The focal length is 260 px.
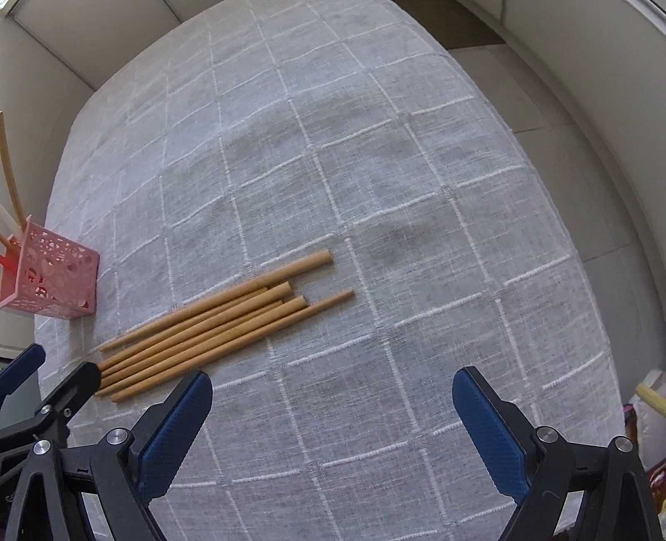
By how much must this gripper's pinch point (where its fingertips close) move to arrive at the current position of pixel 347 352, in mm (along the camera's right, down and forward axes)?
(7, 9, 47)

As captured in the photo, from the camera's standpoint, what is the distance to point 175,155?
0.252m

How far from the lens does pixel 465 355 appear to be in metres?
0.158

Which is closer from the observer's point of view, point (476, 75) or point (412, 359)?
point (412, 359)

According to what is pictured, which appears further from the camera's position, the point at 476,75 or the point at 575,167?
the point at 476,75

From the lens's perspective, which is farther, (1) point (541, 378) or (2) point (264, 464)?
(2) point (264, 464)

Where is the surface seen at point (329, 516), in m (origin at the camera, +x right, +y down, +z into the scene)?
(-0.003, 0.160, 0.151)

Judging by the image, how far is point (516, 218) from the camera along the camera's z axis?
167 millimetres

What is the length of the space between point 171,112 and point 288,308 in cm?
29.5

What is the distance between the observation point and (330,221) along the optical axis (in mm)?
198

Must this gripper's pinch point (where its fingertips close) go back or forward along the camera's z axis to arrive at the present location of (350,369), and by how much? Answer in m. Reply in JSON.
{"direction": "forward", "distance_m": 0.044}

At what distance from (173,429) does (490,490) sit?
18.3 cm

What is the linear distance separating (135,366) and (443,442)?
0.240 metres

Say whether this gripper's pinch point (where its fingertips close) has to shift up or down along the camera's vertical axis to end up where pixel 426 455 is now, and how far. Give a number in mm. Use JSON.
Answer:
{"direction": "down", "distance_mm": 71}

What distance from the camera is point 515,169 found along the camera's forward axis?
17.3 centimetres

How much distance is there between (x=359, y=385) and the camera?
0.170 m

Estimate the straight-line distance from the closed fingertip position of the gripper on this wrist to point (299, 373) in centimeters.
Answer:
6.0

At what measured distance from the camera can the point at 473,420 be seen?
0.281ft

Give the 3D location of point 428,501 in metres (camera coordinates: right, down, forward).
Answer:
(0.060, 0.142, 0.140)

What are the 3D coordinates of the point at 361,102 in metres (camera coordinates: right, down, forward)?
(0.023, -0.147, 0.217)

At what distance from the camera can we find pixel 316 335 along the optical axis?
183mm

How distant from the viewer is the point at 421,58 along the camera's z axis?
216mm

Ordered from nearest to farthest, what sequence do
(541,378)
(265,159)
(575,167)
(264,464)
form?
(541,378) → (264,464) → (265,159) → (575,167)

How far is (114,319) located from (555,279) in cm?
36.1

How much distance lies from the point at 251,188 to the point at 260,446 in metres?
0.191

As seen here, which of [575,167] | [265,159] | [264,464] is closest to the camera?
[264,464]

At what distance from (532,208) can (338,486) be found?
0.738 feet
